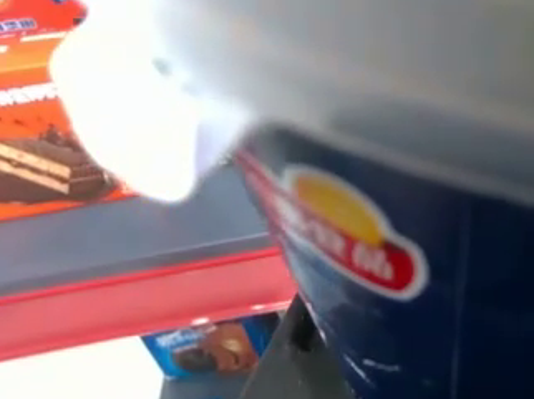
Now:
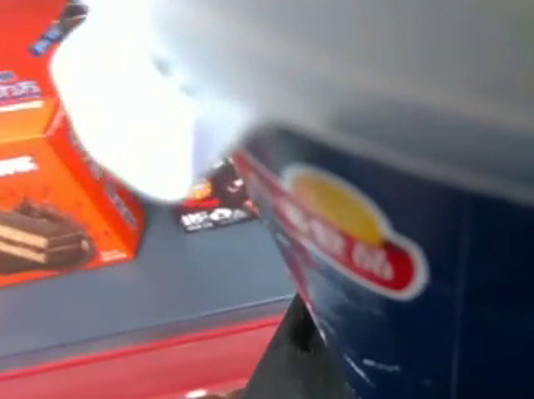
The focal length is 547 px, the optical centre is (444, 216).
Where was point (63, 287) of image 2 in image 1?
[85, 217]
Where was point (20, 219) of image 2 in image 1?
[46, 147]
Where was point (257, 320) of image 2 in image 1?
[270, 249]
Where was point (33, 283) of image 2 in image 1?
[57, 214]
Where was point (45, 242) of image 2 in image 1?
[69, 172]
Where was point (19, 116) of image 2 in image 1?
[44, 45]
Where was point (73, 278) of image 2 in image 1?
[94, 210]
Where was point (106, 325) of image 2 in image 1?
[126, 251]
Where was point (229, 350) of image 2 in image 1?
[243, 277]
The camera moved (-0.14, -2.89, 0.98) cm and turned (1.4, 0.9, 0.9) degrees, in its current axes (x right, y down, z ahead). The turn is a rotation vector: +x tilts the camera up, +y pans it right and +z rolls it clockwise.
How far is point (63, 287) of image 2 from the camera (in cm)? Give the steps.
Same point in image 1: (85, 217)
Lens distortion: small
Corrected for the turn = (85, 217) rotated by (-1.4, -0.9, -0.9) degrees = (73, 236)
Shift in y = 236 - 287 = -51 px
Pixels from centre = 236 - 216 = 20 px
Depth = (focal length * move down - pixels from centre * move ahead) / shift = (547 * (-2.89) - 20 * 0.98) / (-51) = (-1580.83 - 19.6) / (-51) = -1600.43 / (-51) = 31.4 cm
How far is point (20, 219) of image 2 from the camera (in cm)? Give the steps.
Same point in image 1: (46, 147)
Lens distortion: small
Corrected for the turn = (46, 147) rotated by (-1.4, -0.9, -0.9) degrees = (33, 166)
Shift in y = 166 - 219 = -53 px
Pixels from centre = 166 - 216 = -50 px
Depth = (focal length * move down - pixels from centre * move ahead) / shift = (547 * (-2.89) - (-50) * 0.98) / (-53) = (-1580.83 - (-49)) / (-53) = -1531.83 / (-53) = 28.9 cm
